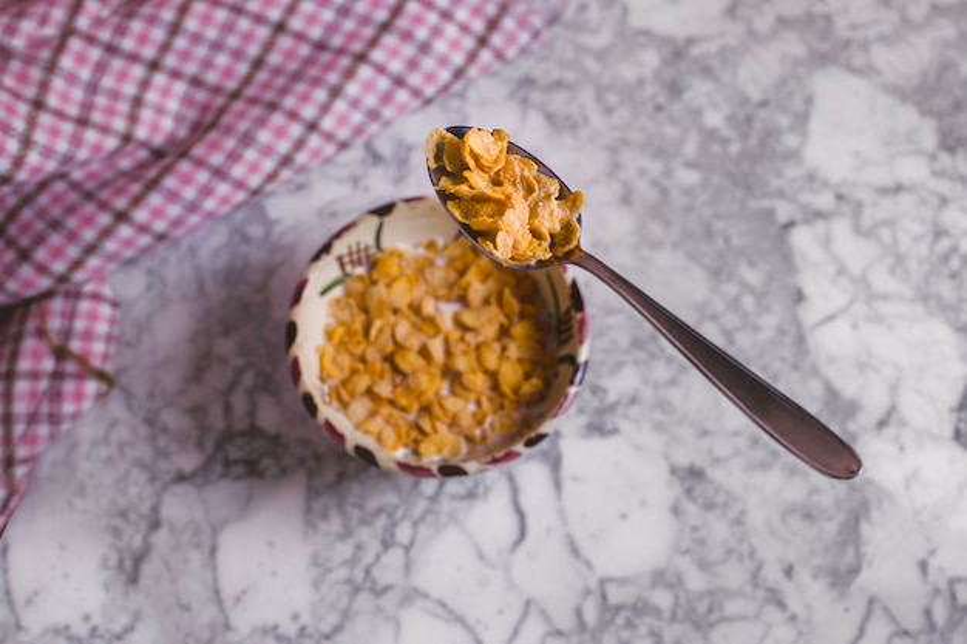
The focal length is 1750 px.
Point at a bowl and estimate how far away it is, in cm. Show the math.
Location: (357, 261)
Edge pixels: (295, 286), (573, 400)
Size in the image = √((573 − 295)² + (400 − 286)²) = 300 px
Physical size ≈ 13.3 cm
Distance from the camera = focal length × physical size ÷ size in the image = 1750 × 13.3 ÷ 300 = 77.6 cm
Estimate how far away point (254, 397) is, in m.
0.817
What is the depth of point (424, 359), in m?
0.787
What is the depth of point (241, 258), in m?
0.833
